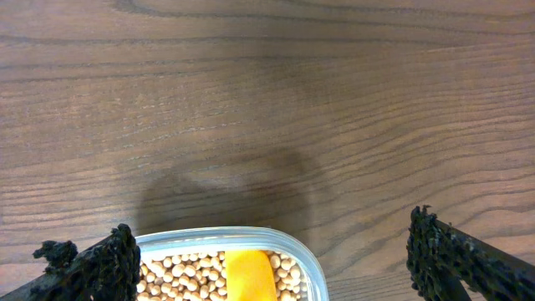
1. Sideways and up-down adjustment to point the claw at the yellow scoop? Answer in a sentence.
Shift it 0.010 meters to the left and 0.070 meters down.
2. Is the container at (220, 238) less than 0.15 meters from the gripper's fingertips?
Yep
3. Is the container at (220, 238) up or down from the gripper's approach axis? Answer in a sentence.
To aim directly at the container at (220, 238), the end effector must shift, in its own frame, down.
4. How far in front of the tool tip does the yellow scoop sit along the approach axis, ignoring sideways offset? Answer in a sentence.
The yellow scoop is 0.051 meters ahead.
